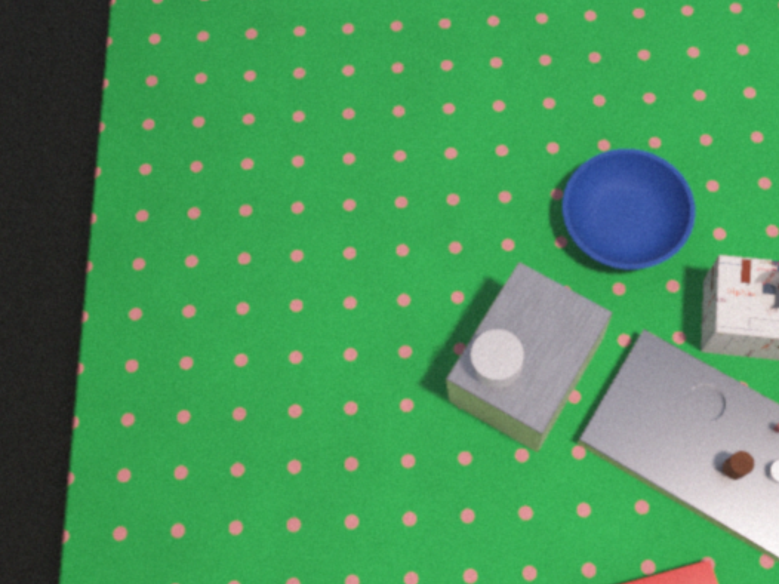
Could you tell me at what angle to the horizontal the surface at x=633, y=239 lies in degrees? 0 degrees
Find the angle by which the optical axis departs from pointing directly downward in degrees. 21 degrees
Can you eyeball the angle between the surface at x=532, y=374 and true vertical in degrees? 90 degrees
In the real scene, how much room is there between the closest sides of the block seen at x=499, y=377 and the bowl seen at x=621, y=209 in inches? 1.3 inches
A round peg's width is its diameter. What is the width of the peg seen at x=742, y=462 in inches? 0.5 inches
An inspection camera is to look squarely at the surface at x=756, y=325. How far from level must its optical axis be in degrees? 90 degrees
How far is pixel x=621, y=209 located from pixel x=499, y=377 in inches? 6.1 inches
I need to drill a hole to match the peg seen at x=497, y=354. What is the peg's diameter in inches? 1.0 inches
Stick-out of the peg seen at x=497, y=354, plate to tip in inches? 0.7 inches
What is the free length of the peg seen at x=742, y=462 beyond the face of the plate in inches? 0.7 inches
